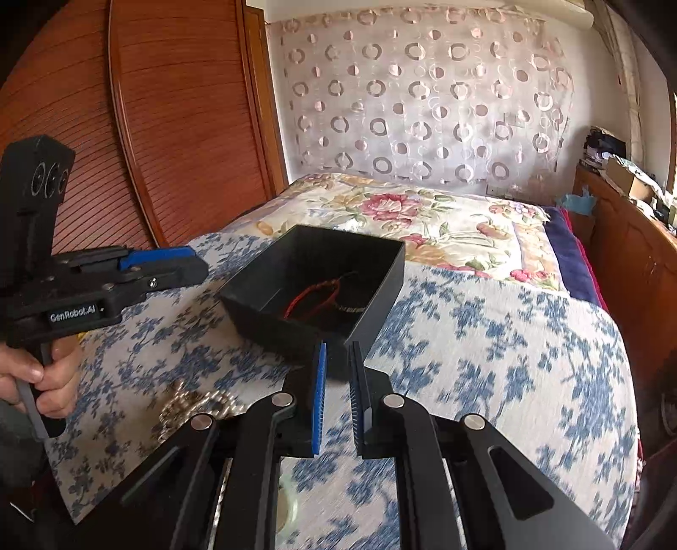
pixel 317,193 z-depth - 123.0 cm.
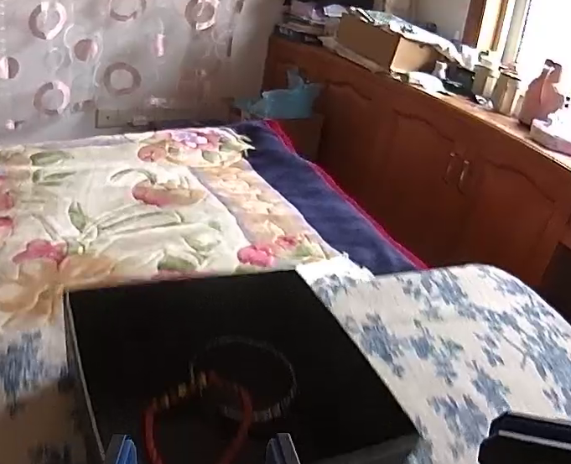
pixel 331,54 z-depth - 194.8 cm.
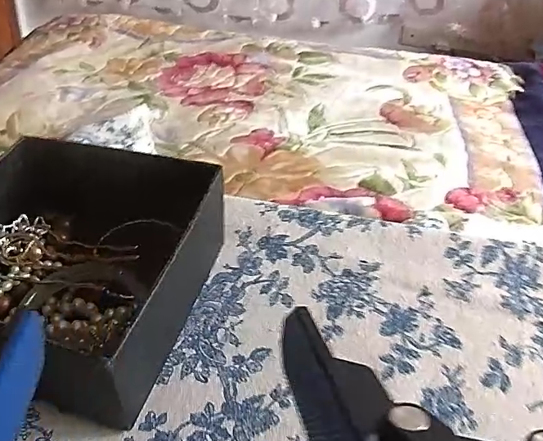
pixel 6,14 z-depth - 191.1 cm.
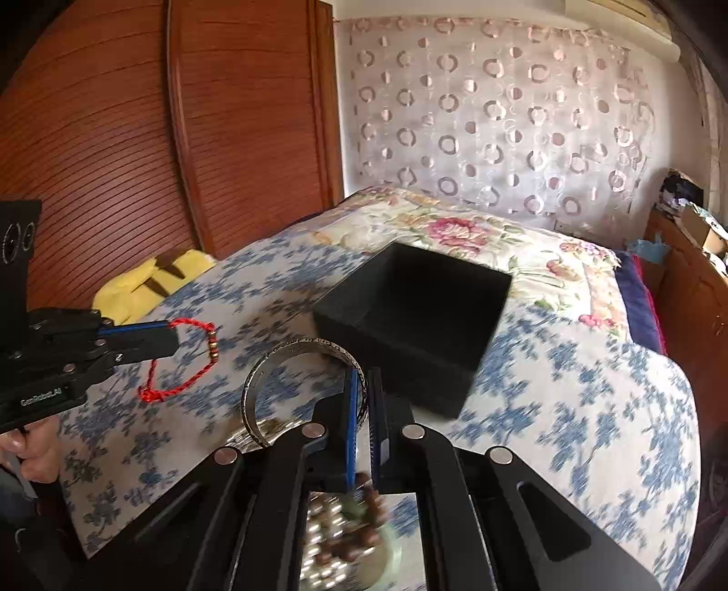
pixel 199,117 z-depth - 62.3 cm.
